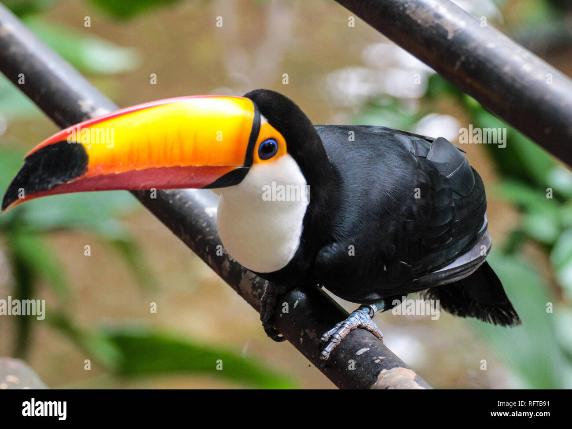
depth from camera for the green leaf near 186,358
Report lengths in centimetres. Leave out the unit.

116.8

